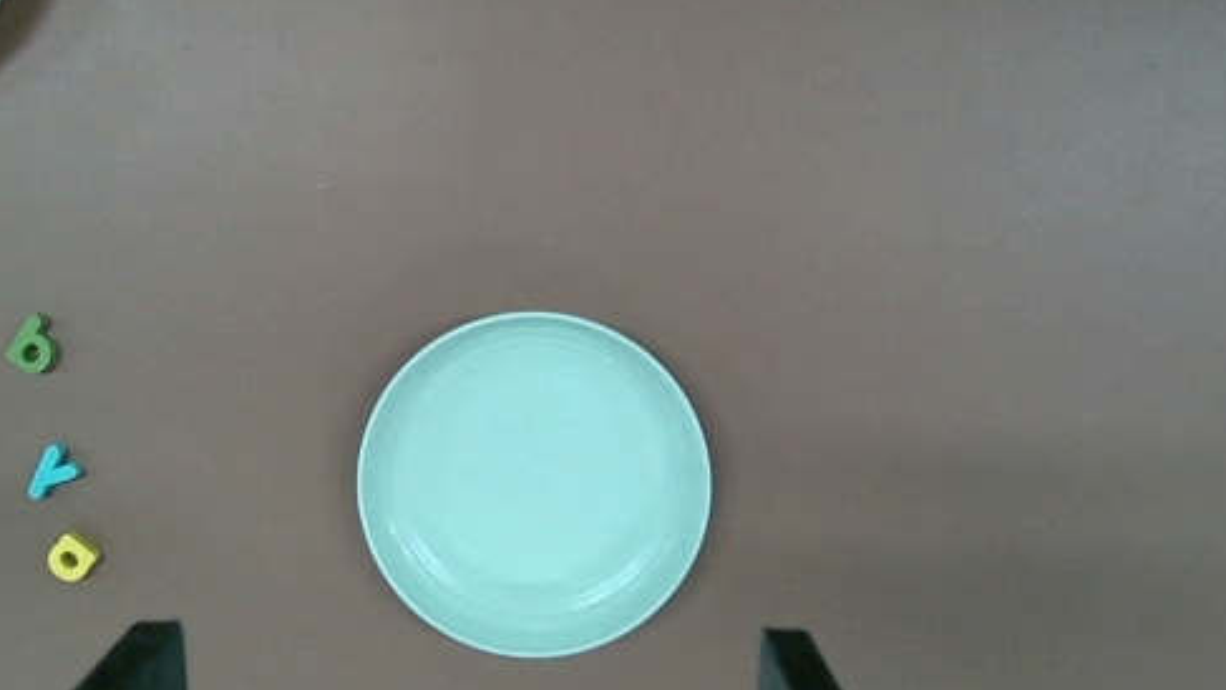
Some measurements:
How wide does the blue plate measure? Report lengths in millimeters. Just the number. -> 197
